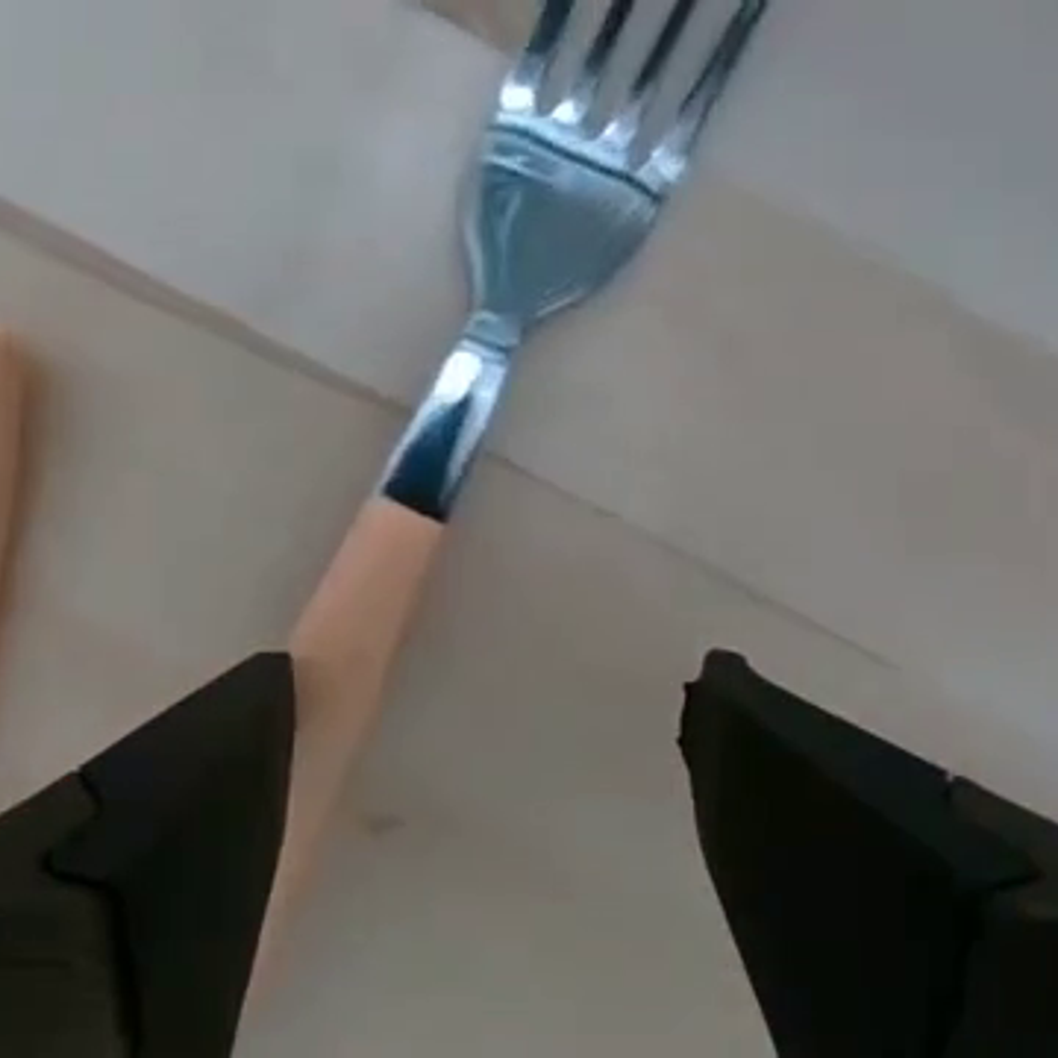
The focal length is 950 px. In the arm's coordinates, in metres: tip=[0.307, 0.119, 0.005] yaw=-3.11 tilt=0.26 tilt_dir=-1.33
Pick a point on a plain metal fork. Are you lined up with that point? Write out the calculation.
Plain metal fork: pixel (580, 177)
Spot straight below the gripper: (483, 673)
Error right in the picture: about 0.011 m
Error up in the picture: about 0.060 m
Picture right, in the arm's axes = (cos(yaw), sin(yaw)) = (cos(-3.11), sin(-3.11)) = (-1.000, -0.032)
Picture up, in the arm's axes = (-sin(yaw), cos(yaw)) = (0.032, -1.000)
Move = error right * picture right + error up * picture up = 0.011 * (-1.000, -0.032) + 0.060 * (0.032, -1.000) = (-0.009, -0.060) m
Goal = tip + move = (0.307, 0.119) + (-0.009, -0.060) = (0.298, 0.059) m
Length of the move = sqrt((-0.009)^2 + (-0.060)^2) = 0.061 m
Lined up (within 0.02 m)? 0.061 >= 0.02, so no
